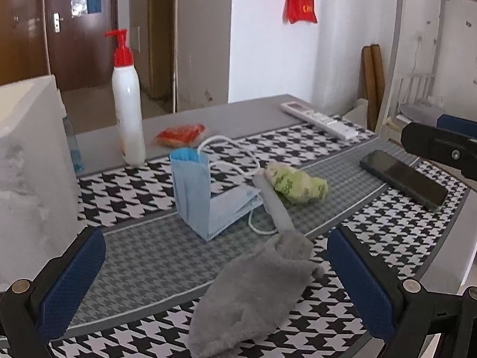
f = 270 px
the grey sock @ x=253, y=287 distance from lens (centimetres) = 21.5
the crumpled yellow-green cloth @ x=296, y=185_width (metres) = 0.041
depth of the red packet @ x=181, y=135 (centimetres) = 44.0
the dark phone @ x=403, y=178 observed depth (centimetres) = 35.0
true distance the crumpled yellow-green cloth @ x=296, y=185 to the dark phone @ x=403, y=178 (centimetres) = 20.4
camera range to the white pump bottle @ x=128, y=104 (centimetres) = 35.0
